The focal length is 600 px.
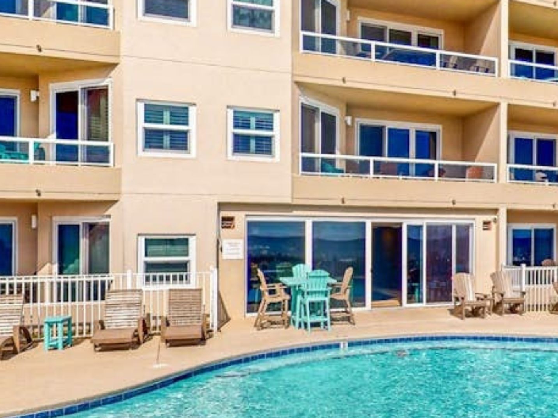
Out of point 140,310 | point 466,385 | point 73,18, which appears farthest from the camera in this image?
point 73,18

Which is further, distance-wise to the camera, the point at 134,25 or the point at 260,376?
the point at 134,25

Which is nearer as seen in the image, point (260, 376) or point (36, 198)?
point (260, 376)

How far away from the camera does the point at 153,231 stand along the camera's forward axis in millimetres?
15679

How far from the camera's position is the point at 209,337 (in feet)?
45.7

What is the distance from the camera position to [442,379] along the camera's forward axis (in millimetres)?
10554

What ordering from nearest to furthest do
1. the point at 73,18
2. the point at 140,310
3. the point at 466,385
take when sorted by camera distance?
the point at 466,385, the point at 140,310, the point at 73,18

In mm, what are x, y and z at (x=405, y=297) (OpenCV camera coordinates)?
(3931, 2755, 17899)

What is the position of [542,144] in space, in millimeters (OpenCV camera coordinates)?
(9851, -2430, 21248)

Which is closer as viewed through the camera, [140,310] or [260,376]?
[260,376]

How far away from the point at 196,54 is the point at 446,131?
8.92 meters

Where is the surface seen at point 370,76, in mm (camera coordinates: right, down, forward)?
(2714, -3784, 17449)

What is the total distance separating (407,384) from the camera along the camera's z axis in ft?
33.8

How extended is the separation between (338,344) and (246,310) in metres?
4.20

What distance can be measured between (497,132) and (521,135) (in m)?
3.37

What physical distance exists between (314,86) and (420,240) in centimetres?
552

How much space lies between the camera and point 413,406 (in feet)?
29.6

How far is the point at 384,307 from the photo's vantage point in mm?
17671

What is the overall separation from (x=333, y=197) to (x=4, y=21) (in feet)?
28.9

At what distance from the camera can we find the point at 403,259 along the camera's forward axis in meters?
17.9

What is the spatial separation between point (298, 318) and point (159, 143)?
561 cm

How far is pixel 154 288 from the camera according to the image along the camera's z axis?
15036mm

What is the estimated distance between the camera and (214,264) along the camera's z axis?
1581 cm
